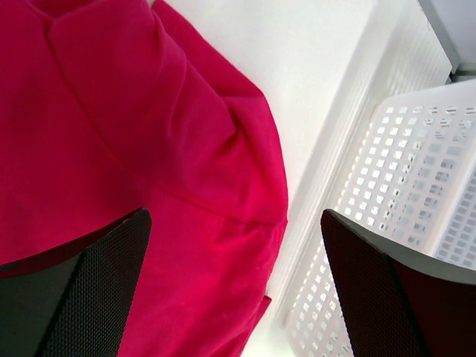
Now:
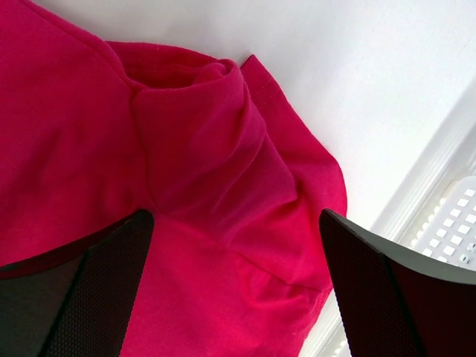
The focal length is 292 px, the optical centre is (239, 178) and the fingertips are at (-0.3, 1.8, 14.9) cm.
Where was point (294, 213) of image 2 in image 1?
[236, 148]
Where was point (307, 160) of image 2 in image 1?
[236, 93]
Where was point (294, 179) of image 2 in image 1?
[229, 110]
